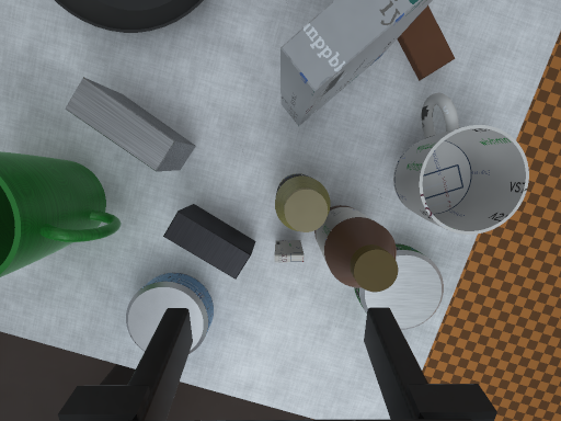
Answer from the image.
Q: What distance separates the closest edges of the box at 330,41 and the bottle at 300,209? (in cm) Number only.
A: 4.8
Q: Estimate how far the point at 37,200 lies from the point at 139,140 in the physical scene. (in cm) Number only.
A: 8.6
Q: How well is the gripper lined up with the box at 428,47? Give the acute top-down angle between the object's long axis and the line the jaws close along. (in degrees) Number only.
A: 58
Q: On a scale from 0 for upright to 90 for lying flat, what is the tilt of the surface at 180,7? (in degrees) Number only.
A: 61
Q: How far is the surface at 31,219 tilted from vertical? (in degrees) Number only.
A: 1
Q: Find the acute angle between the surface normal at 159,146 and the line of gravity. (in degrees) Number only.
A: 0
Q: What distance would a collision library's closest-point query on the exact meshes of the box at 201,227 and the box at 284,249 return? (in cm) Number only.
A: 2.2
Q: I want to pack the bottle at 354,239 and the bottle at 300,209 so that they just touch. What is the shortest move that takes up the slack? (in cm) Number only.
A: 1.1
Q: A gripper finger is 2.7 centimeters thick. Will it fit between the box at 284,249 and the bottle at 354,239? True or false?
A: False
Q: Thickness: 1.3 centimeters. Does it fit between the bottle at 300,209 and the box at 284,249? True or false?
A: True
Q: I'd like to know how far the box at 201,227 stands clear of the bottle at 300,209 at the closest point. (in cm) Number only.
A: 4.5
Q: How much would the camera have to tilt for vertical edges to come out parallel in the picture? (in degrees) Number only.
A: 82
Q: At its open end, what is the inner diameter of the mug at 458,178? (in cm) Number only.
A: 8.5
